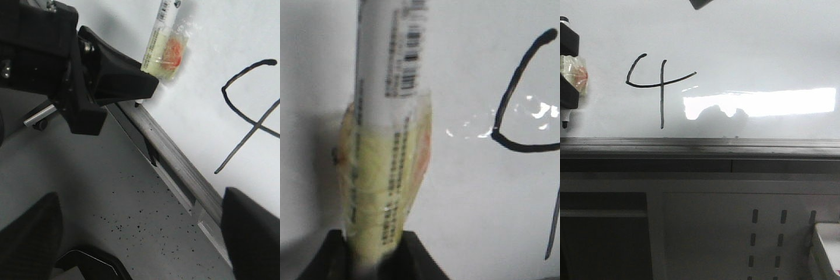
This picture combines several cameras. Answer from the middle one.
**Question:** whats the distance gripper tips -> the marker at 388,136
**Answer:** Something like 46 mm.

